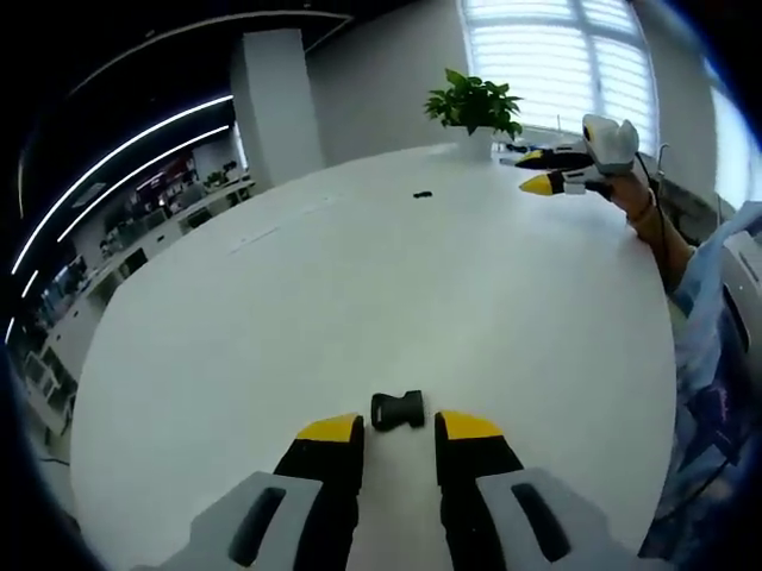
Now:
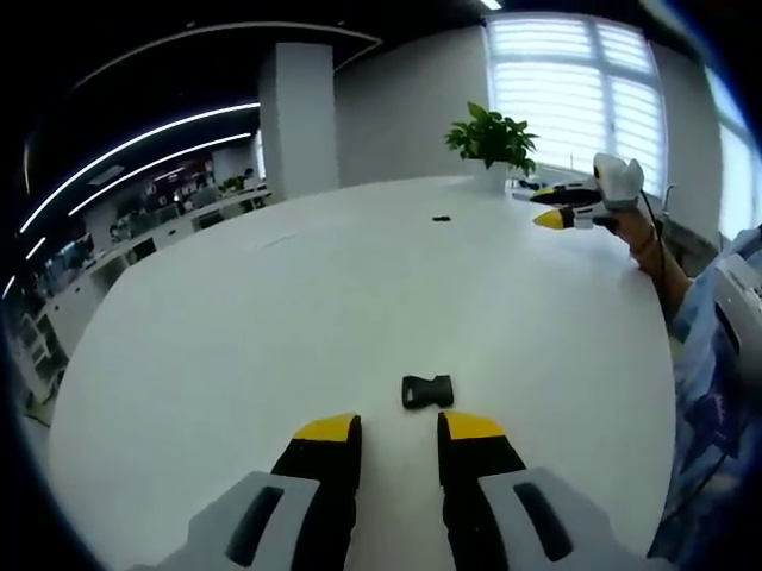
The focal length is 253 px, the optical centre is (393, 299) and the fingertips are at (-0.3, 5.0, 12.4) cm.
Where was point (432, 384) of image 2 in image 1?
[403, 401]
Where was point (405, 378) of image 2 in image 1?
[374, 396]
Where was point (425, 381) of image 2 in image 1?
[395, 398]
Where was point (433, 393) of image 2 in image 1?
[404, 411]
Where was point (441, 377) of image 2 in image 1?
[412, 393]
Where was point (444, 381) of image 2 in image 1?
[415, 396]
